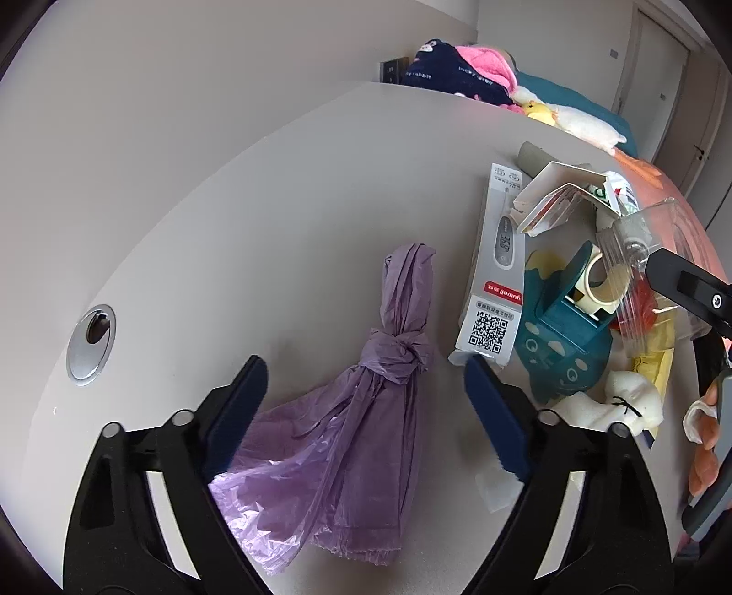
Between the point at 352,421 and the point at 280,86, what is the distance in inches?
13.82

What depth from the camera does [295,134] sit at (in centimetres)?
28.0

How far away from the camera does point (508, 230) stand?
146 millimetres

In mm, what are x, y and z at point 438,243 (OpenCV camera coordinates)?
(45, -31, 176)

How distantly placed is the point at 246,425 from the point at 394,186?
0.194 meters

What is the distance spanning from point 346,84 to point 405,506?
521 mm

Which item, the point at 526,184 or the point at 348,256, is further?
the point at 526,184

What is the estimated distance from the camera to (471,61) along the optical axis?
45.8cm

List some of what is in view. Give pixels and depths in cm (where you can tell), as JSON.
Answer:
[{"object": "thermometer box", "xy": [497, 270], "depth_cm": 12.8}, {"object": "teal tape dispenser", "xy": [567, 330], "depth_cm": 13.0}, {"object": "metal cable grommet", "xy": [90, 343]}, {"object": "knotted purple plastic bag", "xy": [362, 412], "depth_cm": 10.0}, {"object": "grey table", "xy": [229, 220], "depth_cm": 19.1}]

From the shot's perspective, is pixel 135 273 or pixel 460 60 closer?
pixel 135 273

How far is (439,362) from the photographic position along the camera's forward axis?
0.426 ft

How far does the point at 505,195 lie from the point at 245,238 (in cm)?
17.9

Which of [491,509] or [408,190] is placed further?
[408,190]

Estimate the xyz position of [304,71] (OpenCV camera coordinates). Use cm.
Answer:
(-8.3, -28.9, 28.2)

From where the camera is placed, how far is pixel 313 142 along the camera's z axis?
265 mm

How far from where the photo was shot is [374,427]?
0.317 feet

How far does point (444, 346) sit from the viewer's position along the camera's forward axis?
135 millimetres

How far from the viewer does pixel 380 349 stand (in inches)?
4.29
